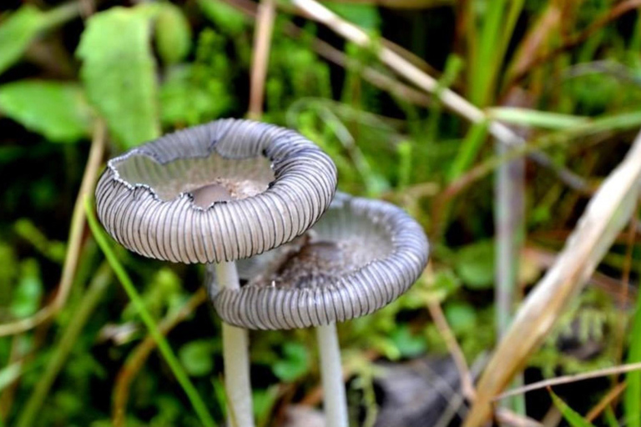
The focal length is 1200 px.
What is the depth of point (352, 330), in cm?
21.3
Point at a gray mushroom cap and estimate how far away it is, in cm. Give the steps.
Pixel: (214, 193)
Endpoints: (98, 208), (335, 176)
Span in pixels = √((335 - 98)² + (208 - 176)²) = 239 px
Real span ≈ 3.1 cm
Depth = focal length × real span / span in pixels = 1200 × 3.1 / 239 = 15.6 cm
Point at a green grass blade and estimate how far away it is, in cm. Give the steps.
Pixel: (536, 118)
Endpoints: (487, 113), (587, 122)
Span in pixels = √((587 - 487)² + (122 - 113)²) = 100 px
Real span ≈ 1.8 cm
Depth = focal length × real span / span in pixels = 1200 × 1.8 / 100 = 21.6 cm
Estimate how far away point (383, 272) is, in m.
0.16
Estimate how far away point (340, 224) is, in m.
0.19
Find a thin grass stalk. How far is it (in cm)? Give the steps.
Pixel: (509, 244)
Endpoints: (509, 147), (509, 407)
Span in pixels = 407 - 147 = 260 px
Real span ≈ 4.7 cm
Depth = focal length × real span / span in pixels = 1200 × 4.7 / 260 = 21.7 cm
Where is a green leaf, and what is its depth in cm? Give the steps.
Pixel: (122, 72)
Endpoints: (112, 8), (133, 145)
Span in pixels = √((133 - 112)² + (145 - 8)²) = 139 px
Real span ≈ 2.4 cm
Depth = focal length × real span / span in pixels = 1200 × 2.4 / 139 = 20.7 cm
